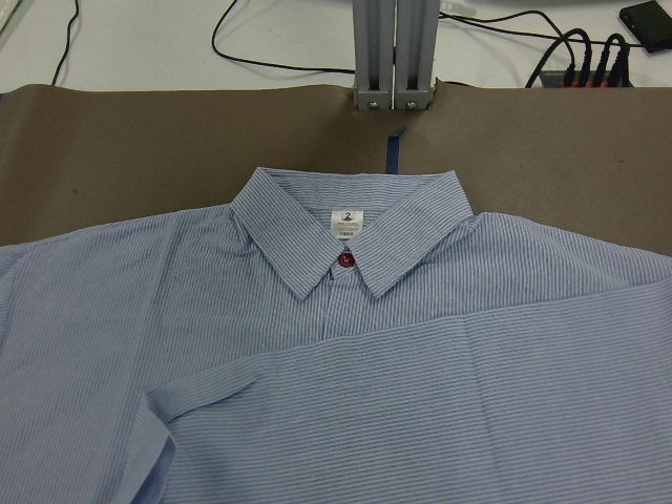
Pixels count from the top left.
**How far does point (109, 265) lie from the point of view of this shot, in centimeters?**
39.1 cm

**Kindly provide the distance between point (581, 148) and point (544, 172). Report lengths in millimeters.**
40 mm

